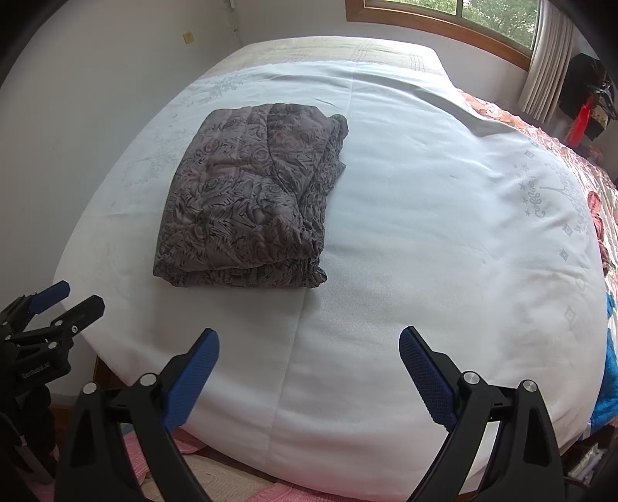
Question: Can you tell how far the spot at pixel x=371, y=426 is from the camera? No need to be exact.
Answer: Roughly 184 mm from the viewpoint.

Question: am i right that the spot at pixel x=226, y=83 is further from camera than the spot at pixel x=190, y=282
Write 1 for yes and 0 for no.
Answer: 1

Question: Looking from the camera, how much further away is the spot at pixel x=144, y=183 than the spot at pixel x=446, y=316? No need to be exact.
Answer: Close to 157 mm.

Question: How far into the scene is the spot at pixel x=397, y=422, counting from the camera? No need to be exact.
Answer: Roughly 179 mm.

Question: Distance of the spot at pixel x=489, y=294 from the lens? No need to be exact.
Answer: About 222 mm.

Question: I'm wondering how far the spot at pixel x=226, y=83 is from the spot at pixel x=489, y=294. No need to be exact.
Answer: It comes to 786 mm.

